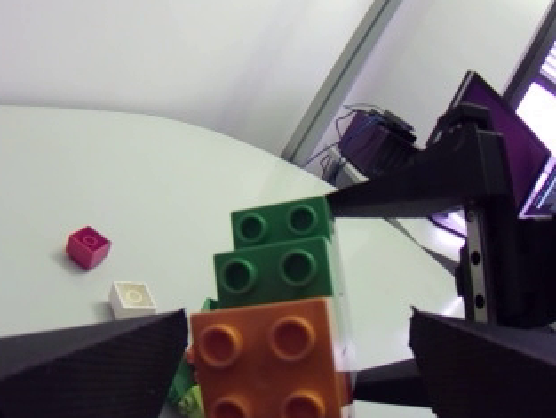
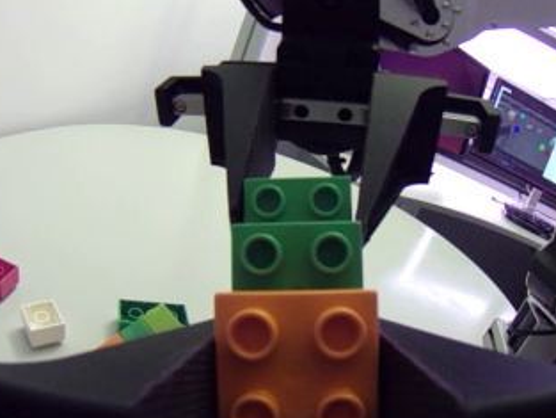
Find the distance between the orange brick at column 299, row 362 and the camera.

It's roughly 80 mm from the lens.

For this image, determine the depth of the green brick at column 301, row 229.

93 mm or so.

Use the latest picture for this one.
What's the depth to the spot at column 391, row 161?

Roughly 135 mm.

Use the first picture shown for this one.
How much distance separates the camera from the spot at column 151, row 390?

The camera is 91 mm from the spot at column 151, row 390.

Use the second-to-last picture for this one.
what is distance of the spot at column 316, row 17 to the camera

Looks like 1132 mm.

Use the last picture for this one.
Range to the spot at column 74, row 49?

I'd estimate 713 mm.

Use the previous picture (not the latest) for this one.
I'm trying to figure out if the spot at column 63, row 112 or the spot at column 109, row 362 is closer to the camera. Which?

The closer one is the spot at column 109, row 362.

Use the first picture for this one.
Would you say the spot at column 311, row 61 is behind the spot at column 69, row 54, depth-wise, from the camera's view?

yes

